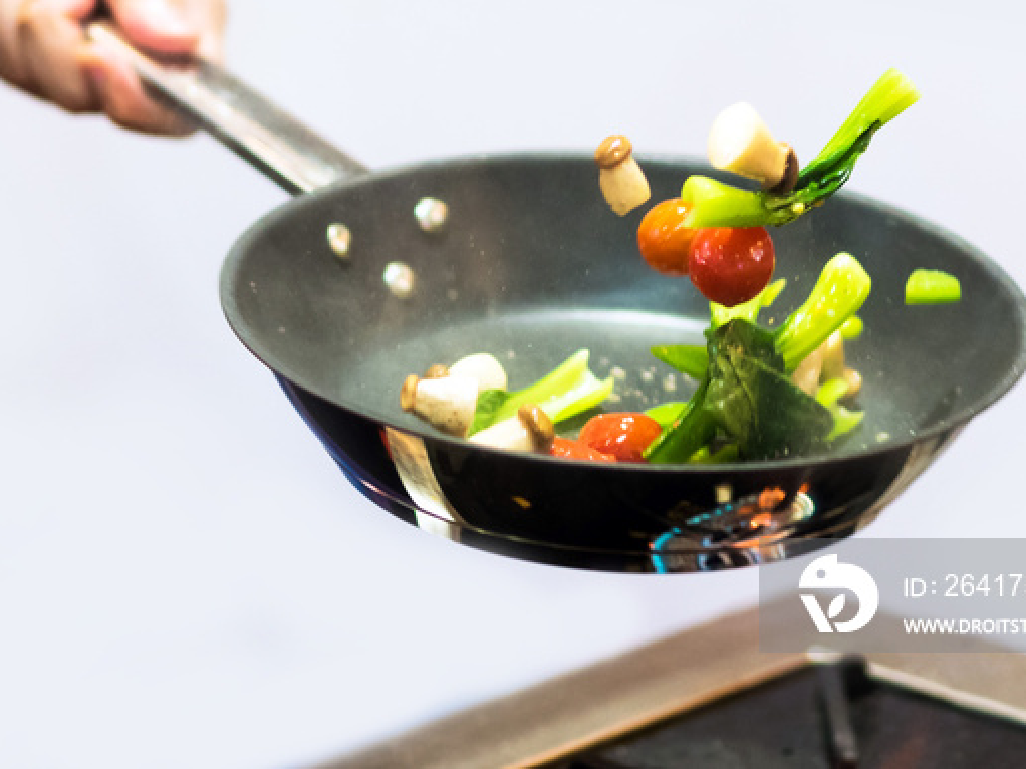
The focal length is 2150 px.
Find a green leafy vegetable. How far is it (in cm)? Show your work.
Pixel: (745, 402)
Endpoints: (647, 450), (800, 390)
Apparent size = sqrt((800 - 647)^2 + (450 - 390)^2) = 164 px
Actual size: about 5.0 cm
Distance = focal length * actual size / apparent size = 2150 * 5.0 / 164 = 65.5 cm
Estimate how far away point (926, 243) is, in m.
0.740
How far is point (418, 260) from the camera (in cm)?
80.1
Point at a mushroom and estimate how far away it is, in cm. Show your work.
Pixel: (751, 149)
Endpoints: (715, 119), (794, 185)
Apparent size = sqrt((794 - 715)^2 + (185 - 119)^2) = 103 px
Actual size: about 3.0 cm
Distance = focal length * actual size / apparent size = 2150 * 3.0 / 103 = 62.6 cm
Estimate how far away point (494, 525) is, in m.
0.625
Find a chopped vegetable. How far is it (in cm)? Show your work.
Pixel: (812, 175)
Endpoints: (695, 227), (918, 95)
Apparent size = sqrt((918 - 695)^2 + (227 - 95)^2) = 259 px
Actual size: about 7.8 cm
Distance = focal length * actual size / apparent size = 2150 * 7.8 / 259 = 64.7 cm
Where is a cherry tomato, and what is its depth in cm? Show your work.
Pixel: (731, 264)
Endpoints: (691, 278), (772, 247)
Apparent size = sqrt((772 - 691)^2 + (278 - 247)^2) = 87 px
Actual size: about 2.6 cm
Distance = focal length * actual size / apparent size = 2150 * 2.6 / 87 = 64.3 cm
